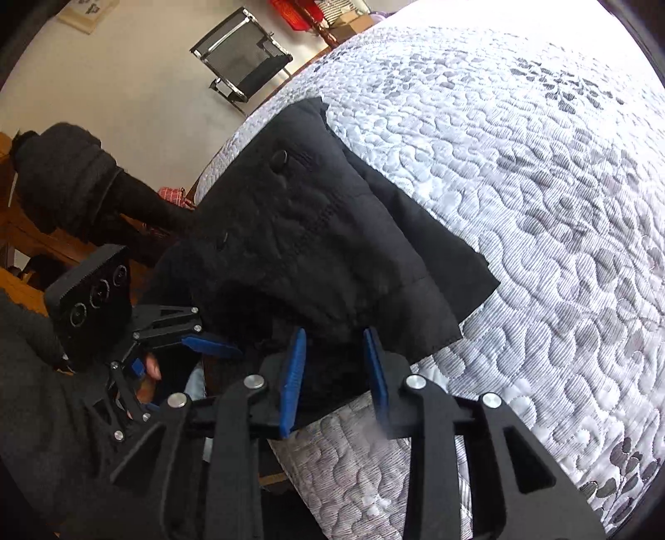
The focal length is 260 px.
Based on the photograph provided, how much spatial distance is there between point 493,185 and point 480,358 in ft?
0.458

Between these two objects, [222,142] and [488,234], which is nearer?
[488,234]

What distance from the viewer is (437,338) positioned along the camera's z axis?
12.2cm

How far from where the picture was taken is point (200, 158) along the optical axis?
1.856 m

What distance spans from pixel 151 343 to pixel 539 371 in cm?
29.4

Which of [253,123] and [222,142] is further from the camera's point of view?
[222,142]

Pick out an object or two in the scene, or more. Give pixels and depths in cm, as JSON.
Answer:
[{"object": "bed", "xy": [540, 208], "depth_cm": 14.4}, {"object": "black chair", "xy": [245, 70], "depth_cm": 130.9}]

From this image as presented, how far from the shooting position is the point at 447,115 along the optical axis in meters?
0.229

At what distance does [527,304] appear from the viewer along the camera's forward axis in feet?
0.436

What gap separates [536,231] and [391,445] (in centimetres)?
19.4

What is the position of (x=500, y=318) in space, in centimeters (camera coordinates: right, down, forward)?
(11.1, 3.1, 14.2)

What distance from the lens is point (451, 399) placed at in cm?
6.8

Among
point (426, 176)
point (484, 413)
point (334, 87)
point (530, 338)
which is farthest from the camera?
point (334, 87)

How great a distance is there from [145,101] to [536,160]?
2.248 metres

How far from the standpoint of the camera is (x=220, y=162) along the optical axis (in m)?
0.596

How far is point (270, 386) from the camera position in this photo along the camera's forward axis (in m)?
0.079

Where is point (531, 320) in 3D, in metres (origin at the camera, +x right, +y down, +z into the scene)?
(0.130, 0.031, 0.128)

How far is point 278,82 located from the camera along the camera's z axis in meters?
1.727
